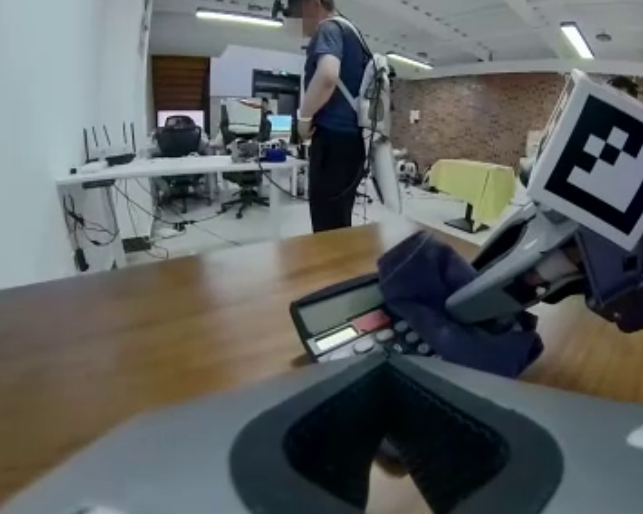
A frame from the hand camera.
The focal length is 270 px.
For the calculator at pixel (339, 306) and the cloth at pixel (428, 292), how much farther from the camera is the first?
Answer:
3.8 centimetres.
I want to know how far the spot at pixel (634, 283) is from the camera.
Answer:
Close to 8.6 centimetres.
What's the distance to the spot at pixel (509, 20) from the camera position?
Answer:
The spot at pixel (509, 20) sits about 238.0 centimetres away.
